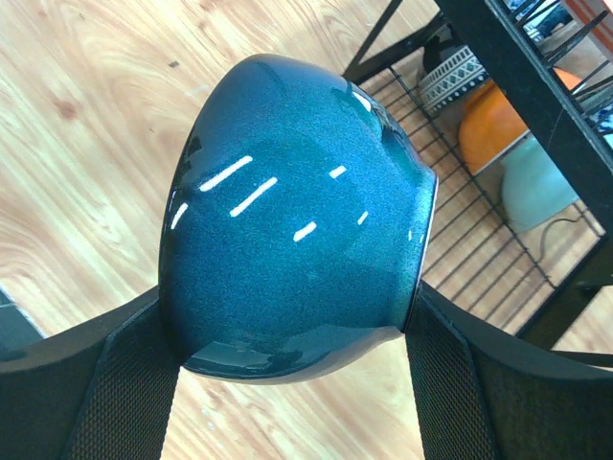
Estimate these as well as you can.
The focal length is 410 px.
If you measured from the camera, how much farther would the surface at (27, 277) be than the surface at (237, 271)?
About 199 mm.
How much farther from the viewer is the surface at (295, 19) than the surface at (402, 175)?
289 mm behind.
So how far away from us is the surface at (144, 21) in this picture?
It's roughly 364 mm from the lens.
